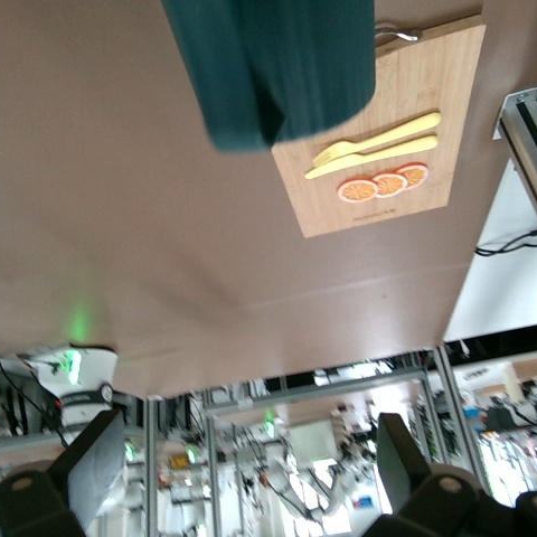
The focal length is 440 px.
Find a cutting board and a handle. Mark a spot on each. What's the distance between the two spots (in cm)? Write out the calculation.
Cutting board: pixel (424, 77), depth ≈ 46.5 cm
Handle: pixel (426, 122), depth ≈ 51.9 cm
Offset in the image plane ≈ 3.6 cm
Depth offset = 51.9 − 46.5 = 5.4 cm
Straight-line distance = √(offset in the image plane² + depth offset²) = √(3.6² + 5.4²) = 6.5 cm
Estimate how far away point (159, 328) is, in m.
1.083
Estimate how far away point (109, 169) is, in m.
0.549
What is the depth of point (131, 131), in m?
0.499
